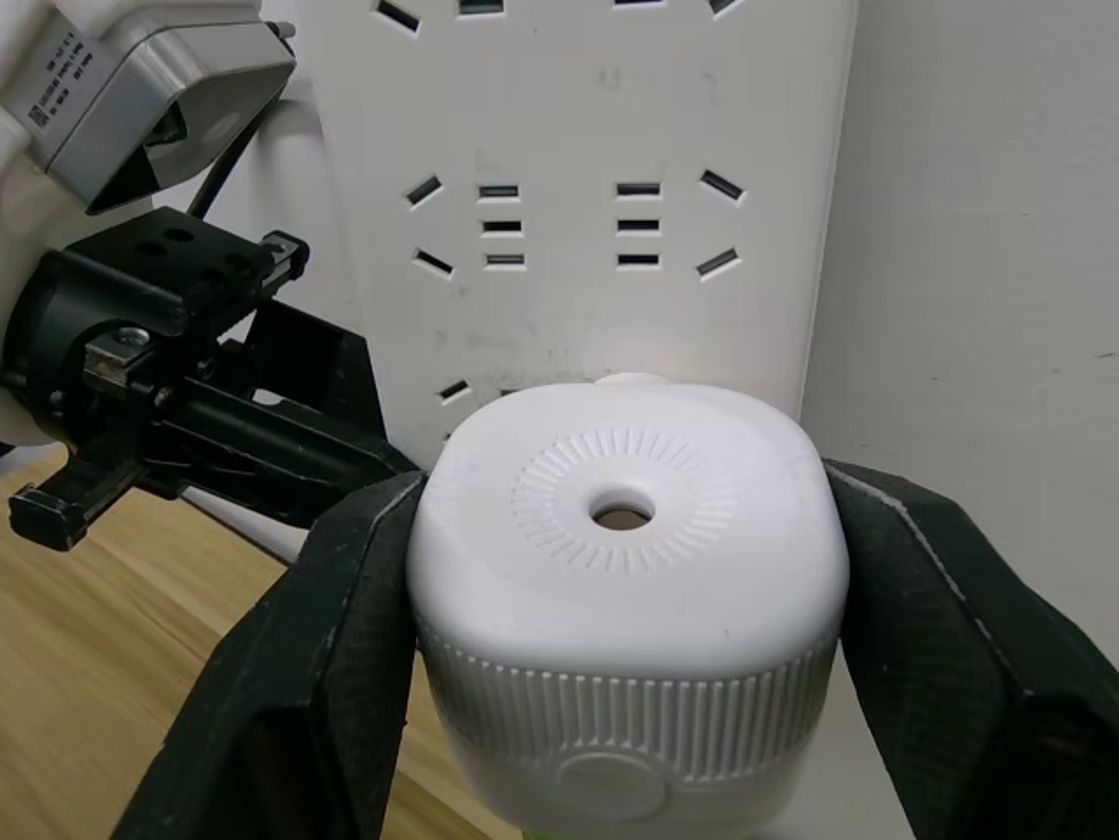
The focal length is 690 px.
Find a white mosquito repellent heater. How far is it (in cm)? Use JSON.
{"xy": [612, 650], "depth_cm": 7.1}
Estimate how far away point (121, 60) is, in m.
0.100
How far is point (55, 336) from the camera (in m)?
0.127
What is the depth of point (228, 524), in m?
0.439
